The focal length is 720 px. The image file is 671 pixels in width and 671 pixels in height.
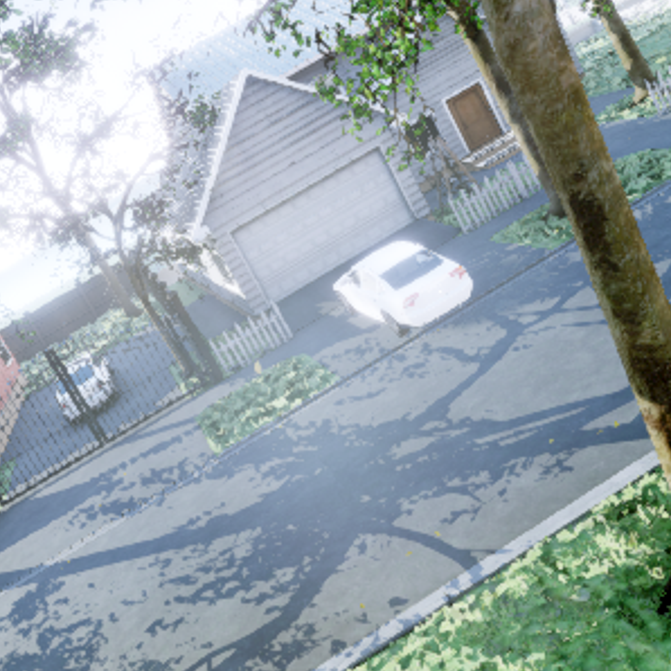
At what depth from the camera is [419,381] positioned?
13494 mm

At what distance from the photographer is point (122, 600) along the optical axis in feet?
36.6

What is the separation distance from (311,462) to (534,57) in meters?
8.37

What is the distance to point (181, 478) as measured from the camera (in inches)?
570

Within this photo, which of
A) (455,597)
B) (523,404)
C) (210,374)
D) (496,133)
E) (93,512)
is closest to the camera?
(455,597)

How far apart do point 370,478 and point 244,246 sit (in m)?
10.6

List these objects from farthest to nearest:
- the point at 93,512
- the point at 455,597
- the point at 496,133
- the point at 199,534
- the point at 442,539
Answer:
the point at 496,133, the point at 93,512, the point at 199,534, the point at 442,539, the point at 455,597

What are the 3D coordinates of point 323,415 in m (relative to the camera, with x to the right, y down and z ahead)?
(-0.34, 1.49, 14.08)

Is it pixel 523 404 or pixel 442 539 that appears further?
pixel 523 404

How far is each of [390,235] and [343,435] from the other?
31.9 feet

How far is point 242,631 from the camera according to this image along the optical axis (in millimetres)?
9261

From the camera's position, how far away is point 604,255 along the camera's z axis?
241 inches

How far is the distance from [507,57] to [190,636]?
26.0 ft

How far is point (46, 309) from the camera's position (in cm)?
3821

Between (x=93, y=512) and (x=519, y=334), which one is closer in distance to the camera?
(x=519, y=334)

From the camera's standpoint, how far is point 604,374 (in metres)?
11.0

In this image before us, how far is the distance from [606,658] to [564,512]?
2.18m

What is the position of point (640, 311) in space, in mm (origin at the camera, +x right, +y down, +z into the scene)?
(2323, -216, 6258)

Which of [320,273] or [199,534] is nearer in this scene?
[199,534]

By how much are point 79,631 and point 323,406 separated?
602 cm

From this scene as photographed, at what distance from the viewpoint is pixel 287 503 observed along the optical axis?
11.6 meters

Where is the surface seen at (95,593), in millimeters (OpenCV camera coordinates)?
(-4013, 4263, 11746)

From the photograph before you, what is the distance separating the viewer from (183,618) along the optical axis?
10046 mm
